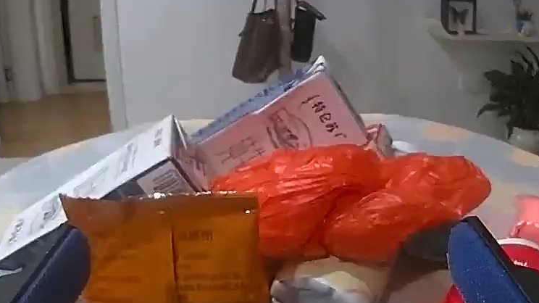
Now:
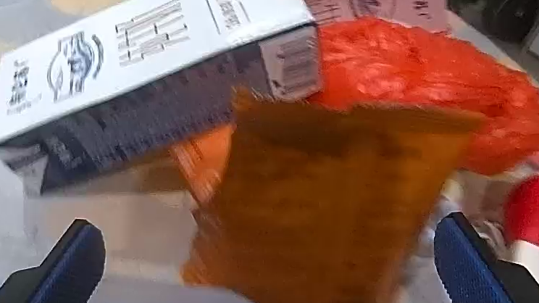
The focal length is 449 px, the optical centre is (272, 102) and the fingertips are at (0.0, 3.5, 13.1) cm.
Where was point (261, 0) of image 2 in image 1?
[146, 151]
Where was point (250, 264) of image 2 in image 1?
out of view
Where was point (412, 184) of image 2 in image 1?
[212, 260]
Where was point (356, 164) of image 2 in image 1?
[162, 246]
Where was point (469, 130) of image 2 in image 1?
[247, 208]
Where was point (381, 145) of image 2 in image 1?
[176, 229]
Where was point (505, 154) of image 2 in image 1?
[373, 231]
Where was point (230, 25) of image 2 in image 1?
[122, 172]
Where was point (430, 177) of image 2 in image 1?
[226, 253]
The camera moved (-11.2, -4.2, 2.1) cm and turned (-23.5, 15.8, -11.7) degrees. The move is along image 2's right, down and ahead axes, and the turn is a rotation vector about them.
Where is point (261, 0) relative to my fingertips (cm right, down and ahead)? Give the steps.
Match in image 1: (146, 151)
Lens distortion: small
Corrected for the turn = (146, 151) rotated by (23.5, -15.8, 11.7) degrees = (-4, -91)
Shift in x = -4 − 261 = -265 px
Pixels from centre = -4 − 272 = -276 px
Depth = (focal length × move right − pixels from centre × move ahead) ÷ shift = (449 × (-11.2) − (-276) × 2.1) ÷ (-265) = (-5028.8 − (-579.6)) ÷ (-265) = -4449.2 ÷ (-265) = 16.8 cm
Right of the camera = (x − centre x) × depth ÷ focal length = (261 − 272) × 16.8 ÷ 449 = -0.4 cm
Down from the camera = (y − centre y) × depth ÷ focal length = (0 − 102) × 16.8 ÷ 449 = -3.8 cm
Offset = (right, down, depth) − fingertips = (-0.4, -3.8, 16.8) − (0.0, 3.5, 13.1) = (-0.4, -7.3, 3.7) cm
Between the fingers? no
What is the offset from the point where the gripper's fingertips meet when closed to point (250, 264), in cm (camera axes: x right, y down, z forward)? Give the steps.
Match in image 1: out of view, so can't triangulate
Depth ≈ 13.2 cm
Right of the camera ≈ -0.7 cm
Down from the camera ≈ 5.0 cm
Offset = (right, down, depth) − fingertips = (-0.7, 5.0, 13.2) − (0.0, 3.5, 13.1) = (-0.7, 1.5, 0.1) cm
Between the fingers? maybe
